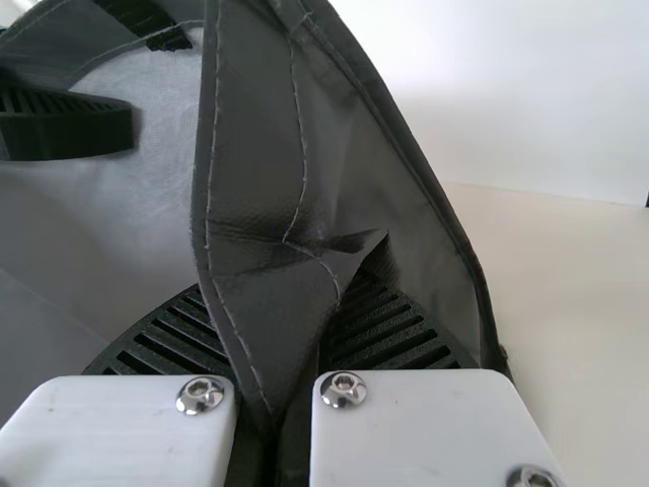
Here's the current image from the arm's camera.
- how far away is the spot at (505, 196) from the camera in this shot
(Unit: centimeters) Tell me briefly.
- The distance from the camera to the spot at (505, 196) is 46.0 cm.
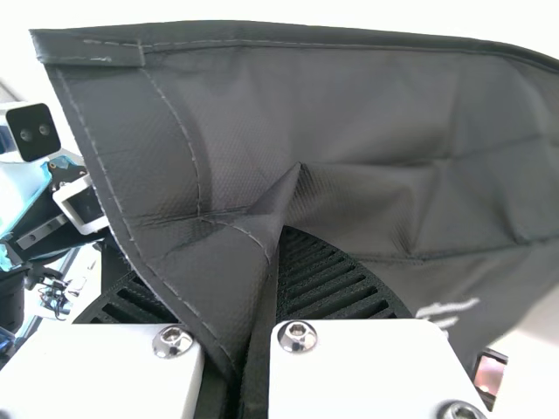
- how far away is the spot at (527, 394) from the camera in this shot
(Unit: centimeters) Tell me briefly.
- The distance from the camera to the spot at (527, 394) is 33.1 cm.
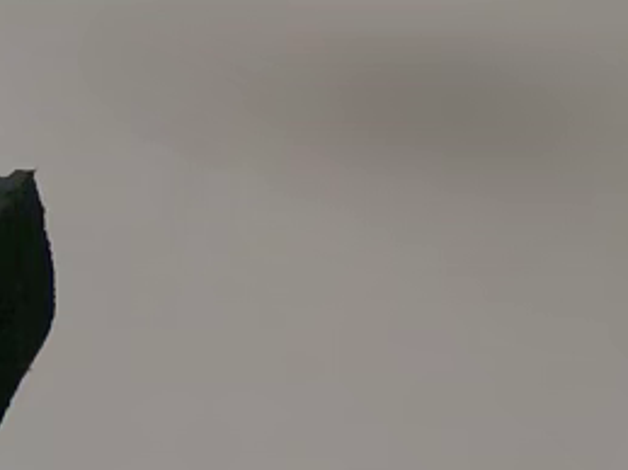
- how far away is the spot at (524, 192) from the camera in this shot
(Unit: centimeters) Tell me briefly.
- The distance from the camera to the spot at (524, 192) is 43.1 cm.
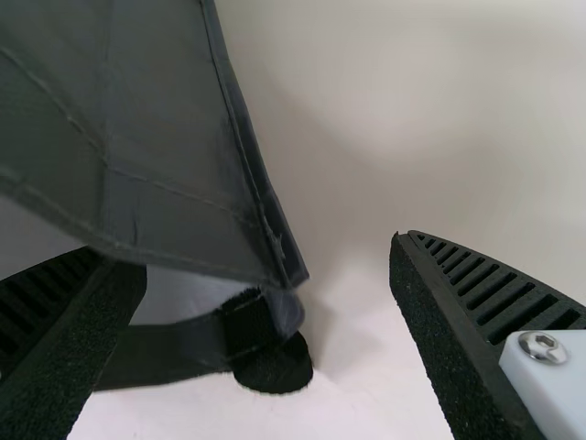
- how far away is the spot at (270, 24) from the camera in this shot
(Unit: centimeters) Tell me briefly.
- The distance from the camera to the spot at (270, 24) is 25.0 cm.
